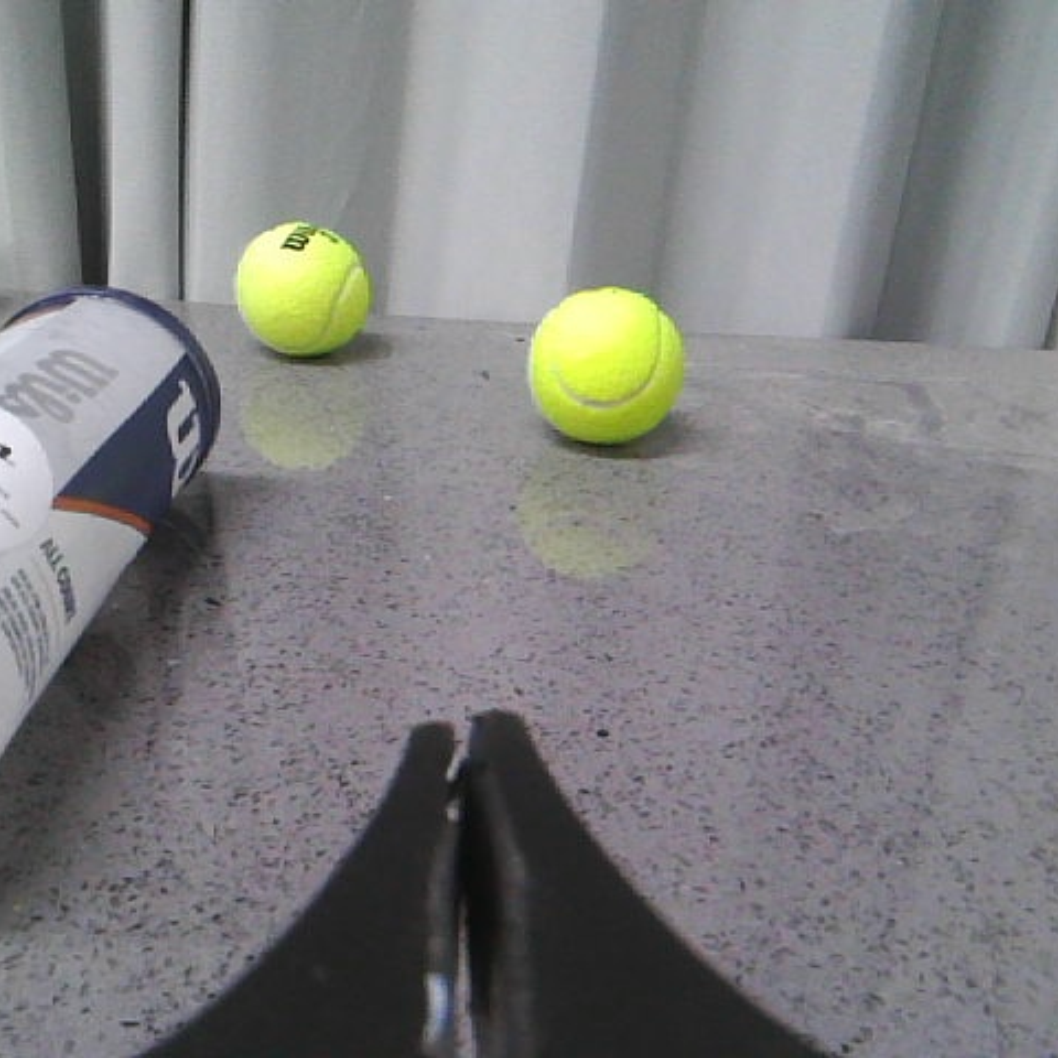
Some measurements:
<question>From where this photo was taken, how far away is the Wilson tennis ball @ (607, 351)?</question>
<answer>Approximately 44.1cm.</answer>
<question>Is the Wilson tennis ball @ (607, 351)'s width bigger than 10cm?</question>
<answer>No.</answer>
